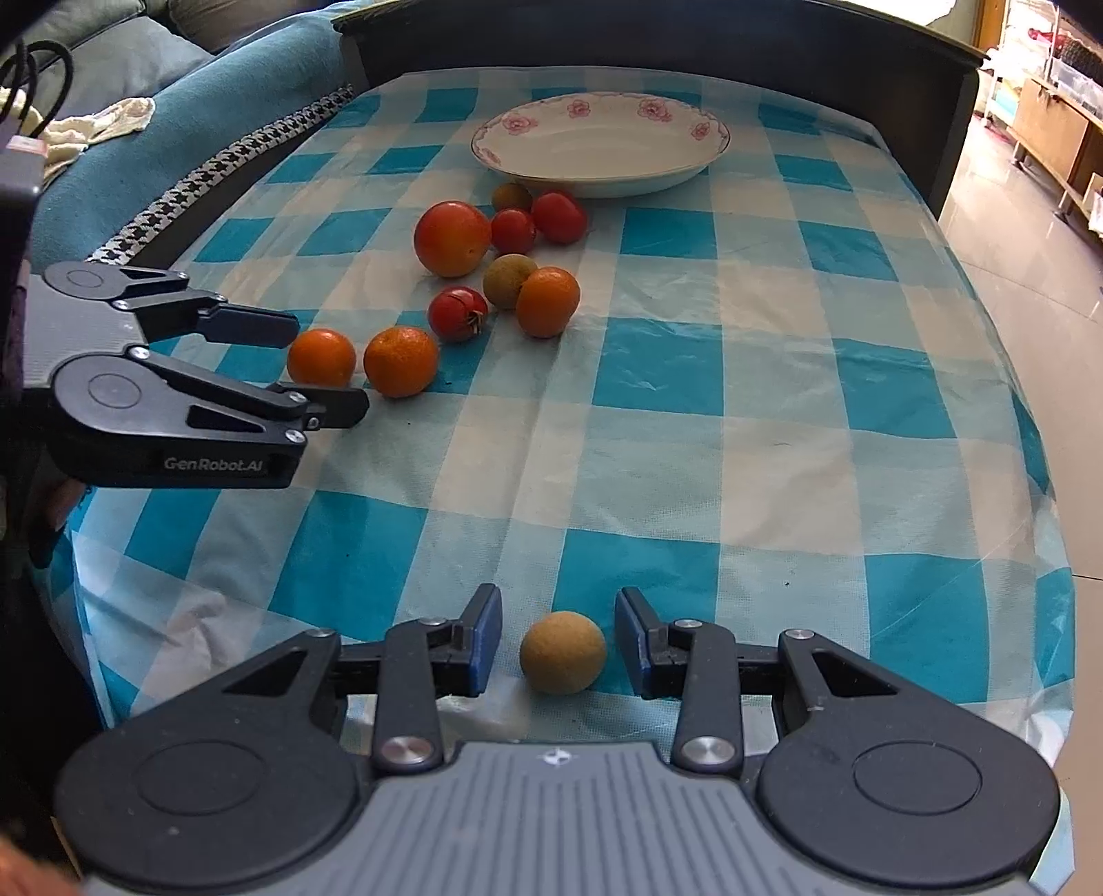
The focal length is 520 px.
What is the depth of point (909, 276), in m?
0.236
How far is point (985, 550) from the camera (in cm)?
15.1
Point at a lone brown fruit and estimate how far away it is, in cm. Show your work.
Position in the image: (562, 652)
Edges: (519, 653), (606, 653)
Size in the image = 606 - 519 = 87 px
Real size: about 2.6 cm
Depth = focal length * real size / size in the image = 520 * 2.6 / 87 = 15.5 cm
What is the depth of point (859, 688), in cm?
7.0
